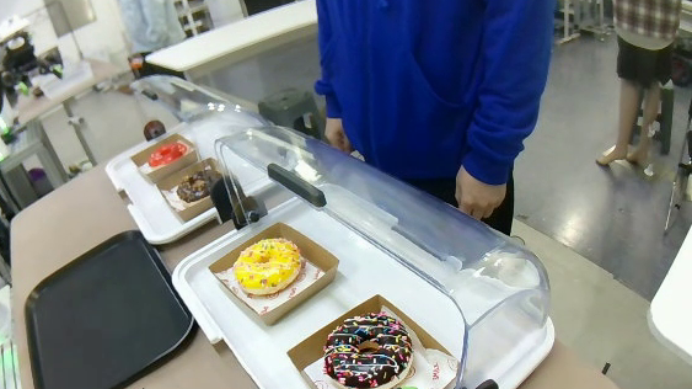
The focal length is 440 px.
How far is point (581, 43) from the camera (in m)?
3.327
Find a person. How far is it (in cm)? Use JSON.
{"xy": [434, 54], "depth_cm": 58.5}
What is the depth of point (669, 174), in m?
1.753
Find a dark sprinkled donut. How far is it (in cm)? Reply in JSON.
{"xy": [369, 351], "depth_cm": 44.6}
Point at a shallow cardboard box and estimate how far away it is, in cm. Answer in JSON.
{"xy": [322, 277], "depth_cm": 55.3}
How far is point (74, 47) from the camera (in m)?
4.255
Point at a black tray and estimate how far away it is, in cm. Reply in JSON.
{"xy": [103, 316], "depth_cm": 64.2}
